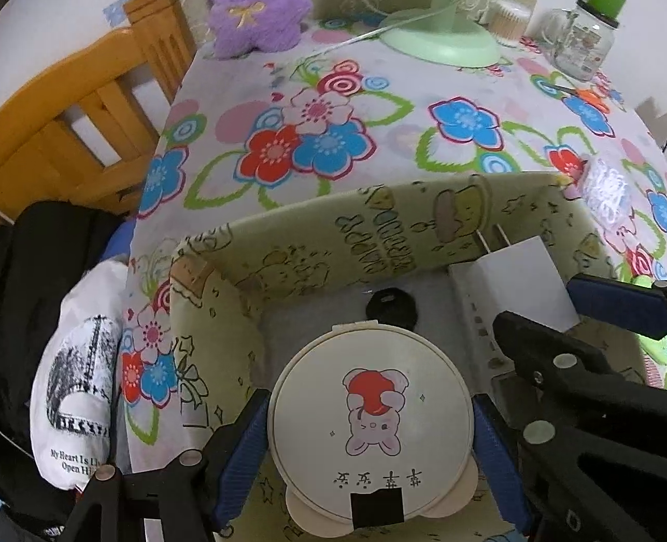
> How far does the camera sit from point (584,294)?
4.2 in.
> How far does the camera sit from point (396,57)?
12.9 in.
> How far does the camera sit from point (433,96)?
11.5 in.
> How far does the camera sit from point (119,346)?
14.8 in.
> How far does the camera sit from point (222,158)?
10.7 in.
